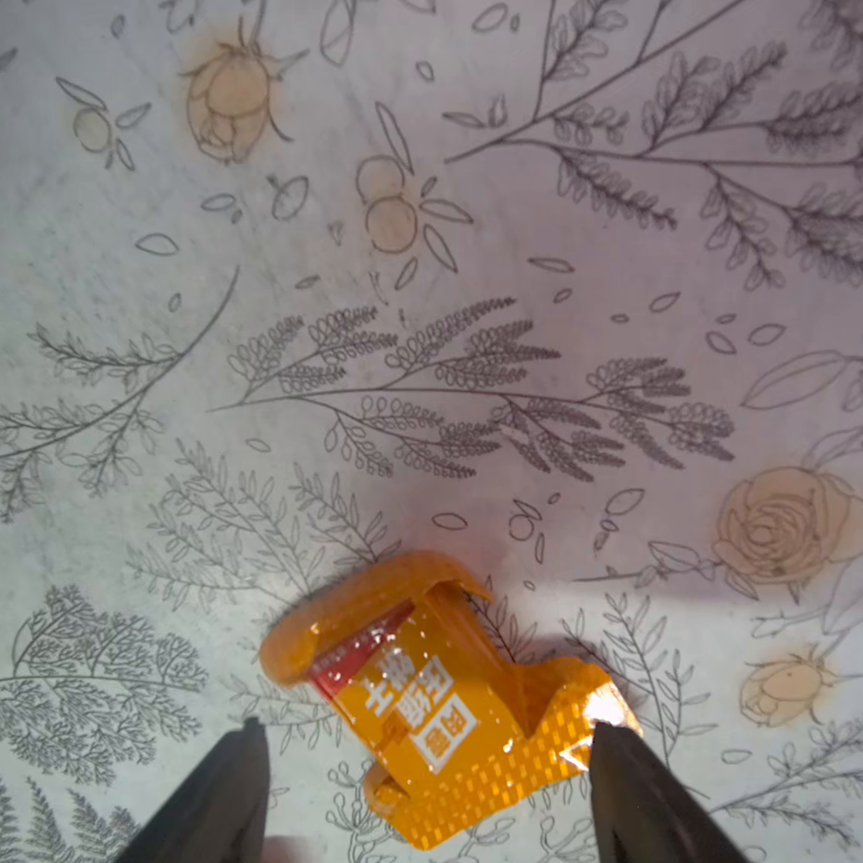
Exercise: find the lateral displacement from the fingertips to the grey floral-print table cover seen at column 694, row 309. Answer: 5.5 cm right
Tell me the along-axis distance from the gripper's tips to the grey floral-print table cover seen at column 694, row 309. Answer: 4.9 cm
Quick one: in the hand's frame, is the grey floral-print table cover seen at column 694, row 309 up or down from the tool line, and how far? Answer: 6.5 cm up
